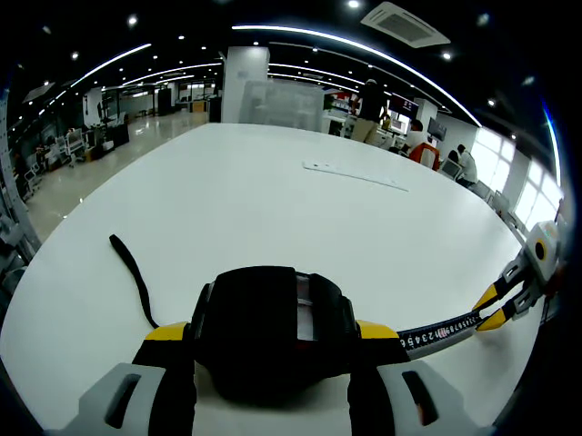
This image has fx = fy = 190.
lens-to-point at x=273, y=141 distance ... 56 cm
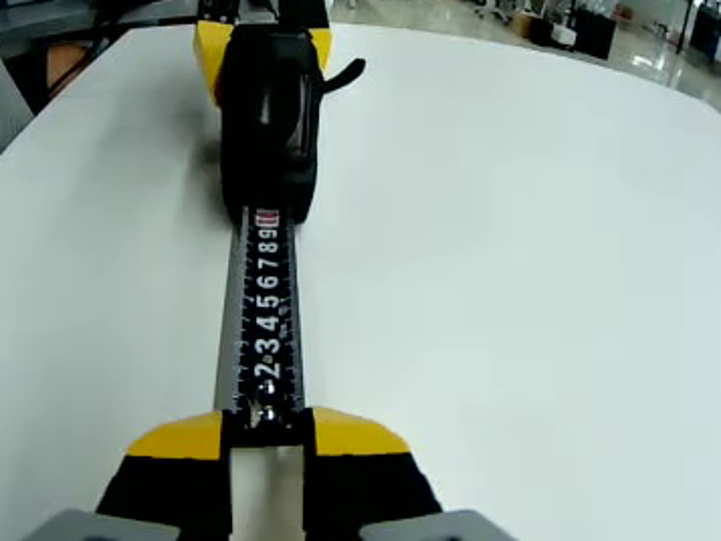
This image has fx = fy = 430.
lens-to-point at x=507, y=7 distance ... 401 cm
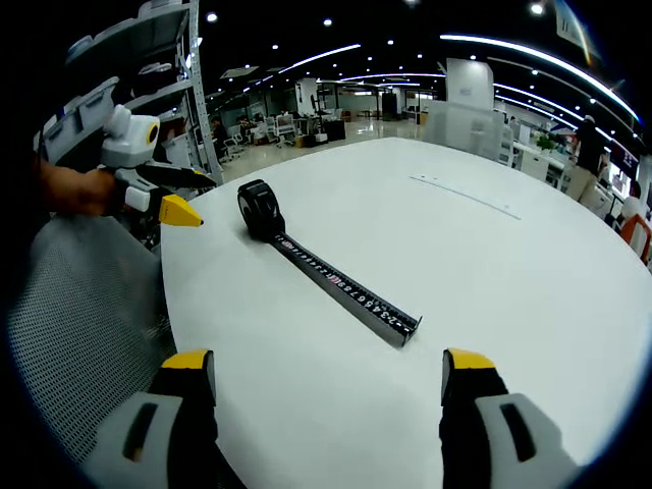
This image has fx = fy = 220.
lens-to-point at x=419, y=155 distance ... 70 cm
